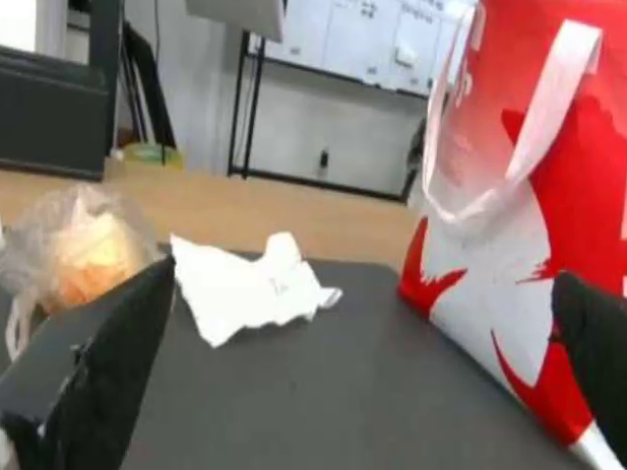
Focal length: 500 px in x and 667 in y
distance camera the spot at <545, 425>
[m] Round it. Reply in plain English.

Along the camera's viewing axis, the spot at <545, 425> is 0.41 meters out.

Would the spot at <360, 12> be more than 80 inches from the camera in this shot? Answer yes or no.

Yes.

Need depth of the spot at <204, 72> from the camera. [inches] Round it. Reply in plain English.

The camera sees the spot at <204, 72> at a depth of 120 inches.

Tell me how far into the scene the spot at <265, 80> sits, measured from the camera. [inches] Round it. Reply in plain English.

The spot at <265, 80> has a depth from the camera of 126 inches.

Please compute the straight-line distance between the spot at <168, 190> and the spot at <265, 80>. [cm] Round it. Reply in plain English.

The direct distance between the spot at <168, 190> and the spot at <265, 80> works out to 259 centimeters.

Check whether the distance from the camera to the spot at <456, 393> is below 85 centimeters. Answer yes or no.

Yes.

